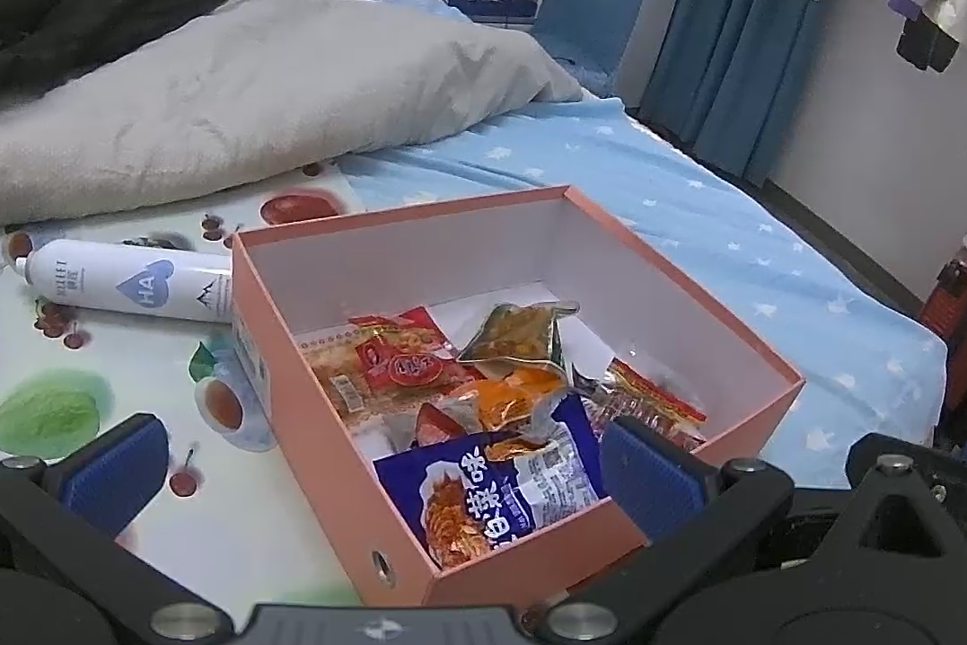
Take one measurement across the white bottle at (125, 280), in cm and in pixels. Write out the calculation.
True size ≈ 5.8 cm
Edge pixels: (122, 313), (129, 245)
Size in pixels = √((129 − 122)² + (313 − 245)²) = 68 px
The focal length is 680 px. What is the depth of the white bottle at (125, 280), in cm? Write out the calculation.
Depth = focal length × true size / size in pixels = 680 × 5.8 / 68 = 58.0 cm
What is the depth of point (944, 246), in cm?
169.0
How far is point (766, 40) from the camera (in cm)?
203.6
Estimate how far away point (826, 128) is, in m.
2.033
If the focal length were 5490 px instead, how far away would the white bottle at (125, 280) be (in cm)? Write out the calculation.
Depth = focal length × true size / size in pixels = 5490 × 5.8 / 68 = 468.3 cm
